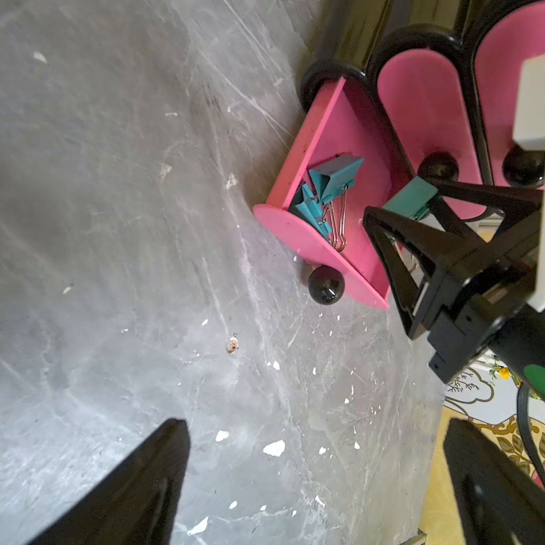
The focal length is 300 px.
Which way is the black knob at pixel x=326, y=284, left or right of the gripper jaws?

right

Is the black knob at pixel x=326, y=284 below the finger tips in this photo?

no

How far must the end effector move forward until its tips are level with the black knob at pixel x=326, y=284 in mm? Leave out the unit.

145

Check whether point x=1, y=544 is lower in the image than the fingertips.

yes

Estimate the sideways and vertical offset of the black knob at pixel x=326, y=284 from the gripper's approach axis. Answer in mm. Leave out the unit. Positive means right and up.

[12, -34]

